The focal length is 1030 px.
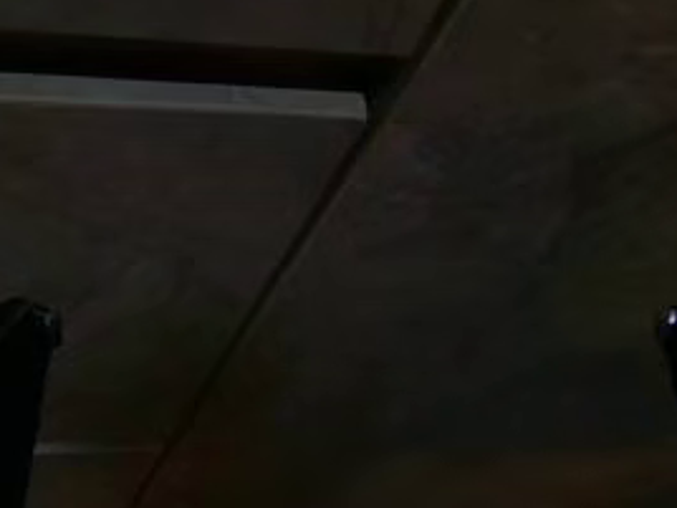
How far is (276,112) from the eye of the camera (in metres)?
0.210

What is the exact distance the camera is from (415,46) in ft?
0.649

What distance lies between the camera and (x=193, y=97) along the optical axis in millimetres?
204

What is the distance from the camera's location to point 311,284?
0.297 meters

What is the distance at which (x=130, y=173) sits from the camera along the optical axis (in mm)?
224

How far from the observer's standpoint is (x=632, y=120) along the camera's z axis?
23.5cm

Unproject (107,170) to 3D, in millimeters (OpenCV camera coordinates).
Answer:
(-51, -19, 223)

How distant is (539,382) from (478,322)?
0.089 m

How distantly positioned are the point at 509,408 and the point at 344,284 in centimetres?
17.5

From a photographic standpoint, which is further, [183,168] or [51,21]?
[183,168]

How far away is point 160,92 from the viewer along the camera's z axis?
0.662 feet

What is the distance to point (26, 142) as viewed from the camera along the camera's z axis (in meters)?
0.208

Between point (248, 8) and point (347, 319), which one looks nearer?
point (248, 8)

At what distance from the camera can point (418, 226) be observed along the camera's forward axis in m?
0.271

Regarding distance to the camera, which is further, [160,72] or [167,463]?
[167,463]

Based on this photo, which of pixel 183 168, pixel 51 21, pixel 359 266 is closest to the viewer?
pixel 51 21

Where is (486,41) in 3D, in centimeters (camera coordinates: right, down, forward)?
(2.8, -4.1, 19.9)

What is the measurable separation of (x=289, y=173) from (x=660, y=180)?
0.098 metres

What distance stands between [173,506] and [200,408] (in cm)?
19.3

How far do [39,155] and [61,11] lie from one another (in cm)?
4.8

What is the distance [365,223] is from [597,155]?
0.197 ft

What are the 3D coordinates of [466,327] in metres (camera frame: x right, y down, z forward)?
(0.042, 0.024, 0.346)

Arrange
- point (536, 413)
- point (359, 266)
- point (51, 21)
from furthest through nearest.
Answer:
point (536, 413)
point (359, 266)
point (51, 21)
